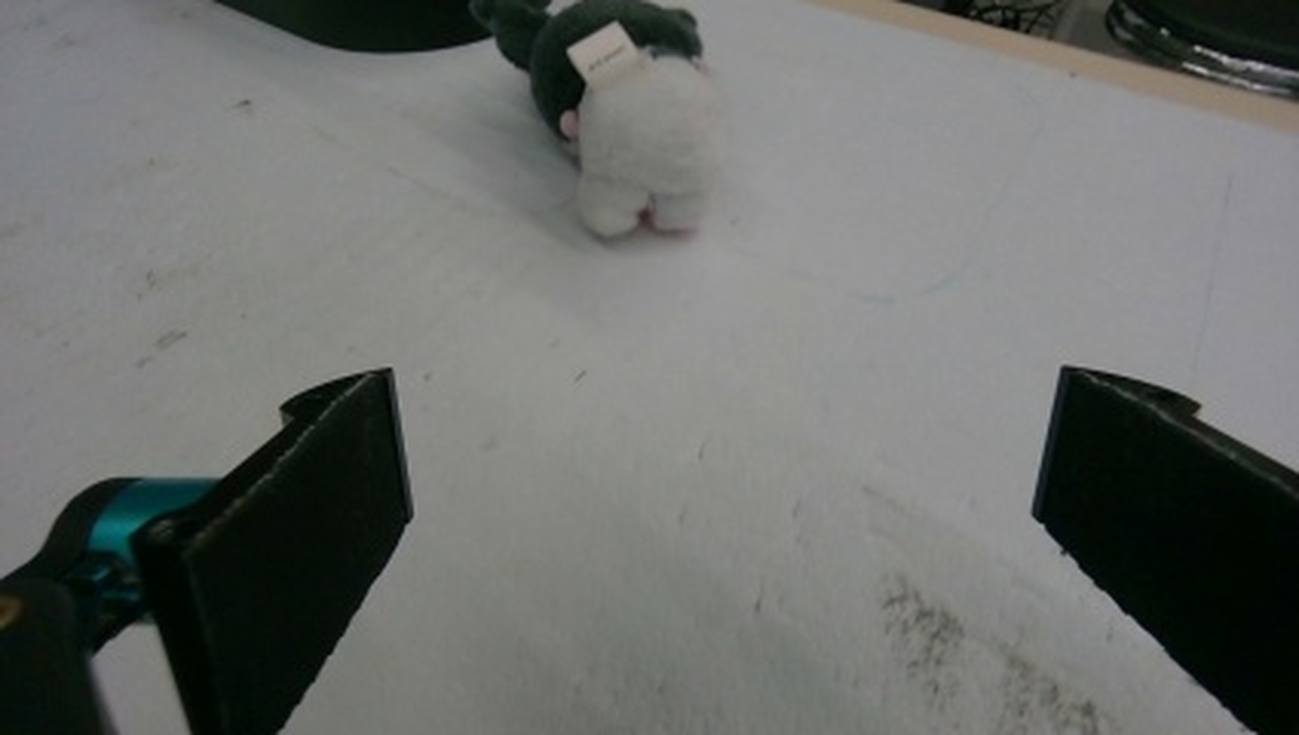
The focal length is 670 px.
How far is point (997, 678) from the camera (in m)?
0.14
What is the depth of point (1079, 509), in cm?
8.6
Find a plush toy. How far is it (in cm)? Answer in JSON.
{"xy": [638, 117], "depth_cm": 19.7}
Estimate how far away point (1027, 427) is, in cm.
18.2
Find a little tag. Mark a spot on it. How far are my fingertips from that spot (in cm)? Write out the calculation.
Where the fingertips would meet: at (701, 405), depth ≈ 11.2 cm
Little tag: at (602, 53), depth ≈ 19.6 cm
Ahead = object depth − fingertip depth = 19.6 − 11.2 = 8.4 cm
Right of the fingertips ≈ -2.3 cm
Down from the fingertips ≈ -9.9 cm
Distance = √(ahead² + right² + down²) = √(8.4² + (-2.3)² + (-9.9)²) = 13.2 cm
